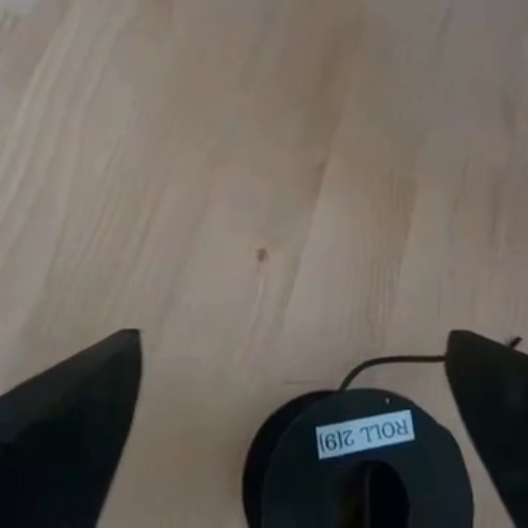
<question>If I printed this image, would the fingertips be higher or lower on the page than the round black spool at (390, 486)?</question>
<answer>higher</answer>
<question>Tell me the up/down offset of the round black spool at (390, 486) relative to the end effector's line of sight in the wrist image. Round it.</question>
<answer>6 cm down</answer>
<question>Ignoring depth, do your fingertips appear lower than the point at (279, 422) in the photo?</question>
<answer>no</answer>
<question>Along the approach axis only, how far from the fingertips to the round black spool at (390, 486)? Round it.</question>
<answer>2 cm</answer>
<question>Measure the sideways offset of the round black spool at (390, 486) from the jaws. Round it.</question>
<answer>3 cm right</answer>
